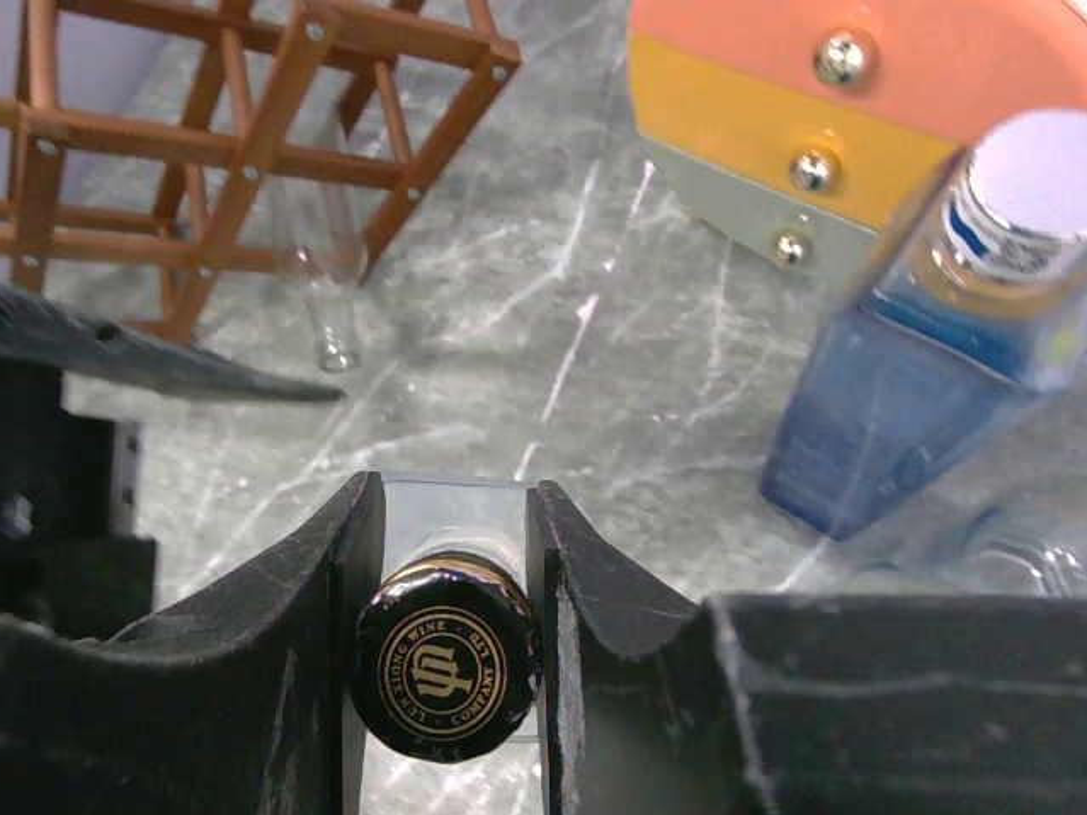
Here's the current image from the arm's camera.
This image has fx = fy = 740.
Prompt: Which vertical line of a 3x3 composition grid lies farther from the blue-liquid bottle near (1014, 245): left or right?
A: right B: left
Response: B: left

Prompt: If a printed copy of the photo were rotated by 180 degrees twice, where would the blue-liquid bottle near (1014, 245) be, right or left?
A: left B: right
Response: B: right

